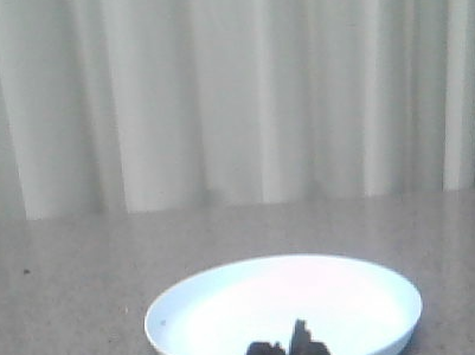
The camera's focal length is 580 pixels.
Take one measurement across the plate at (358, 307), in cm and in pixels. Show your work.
Real size ~ 17.6 cm
Edges: (144, 328), (421, 311)
Apparent size = sqrt((421 - 144)**2 + (328 - 311)**2) = 278 px
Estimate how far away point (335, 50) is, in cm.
70.7
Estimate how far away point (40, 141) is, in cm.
72.3
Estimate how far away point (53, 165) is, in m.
0.736
